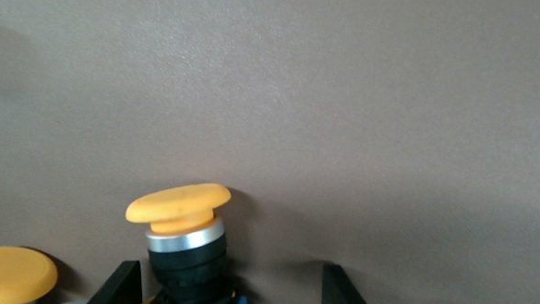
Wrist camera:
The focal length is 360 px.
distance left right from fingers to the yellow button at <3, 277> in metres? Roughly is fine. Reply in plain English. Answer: Looks like 0.09 metres left.
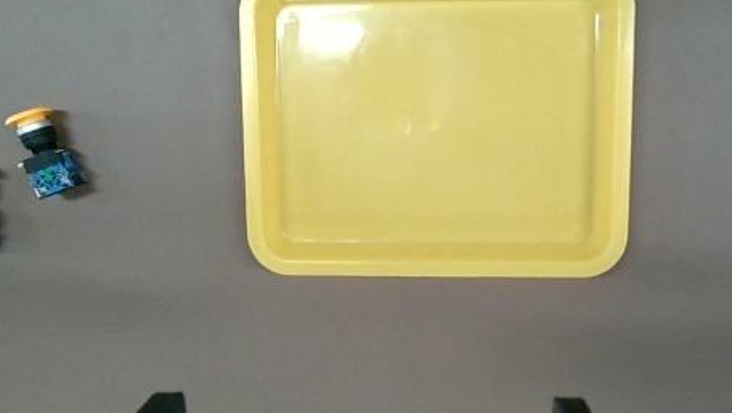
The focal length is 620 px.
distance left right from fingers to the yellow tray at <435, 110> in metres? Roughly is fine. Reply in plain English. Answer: Looks like 0.03 metres right.
